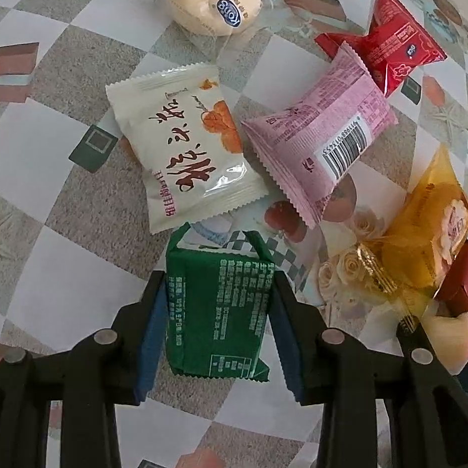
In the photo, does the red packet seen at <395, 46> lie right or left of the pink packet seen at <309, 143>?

right

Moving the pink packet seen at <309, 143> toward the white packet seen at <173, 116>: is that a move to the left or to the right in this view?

left

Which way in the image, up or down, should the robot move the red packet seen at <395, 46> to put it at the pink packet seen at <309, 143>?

down

